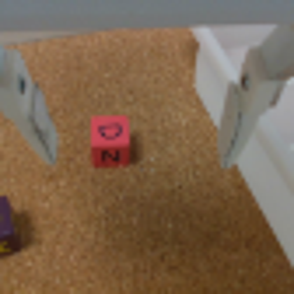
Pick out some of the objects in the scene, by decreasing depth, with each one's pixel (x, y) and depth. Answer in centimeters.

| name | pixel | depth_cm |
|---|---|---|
| red letter cube | [110, 134] | 34.0 |
| white plastic tray | [267, 159] | 30.5 |

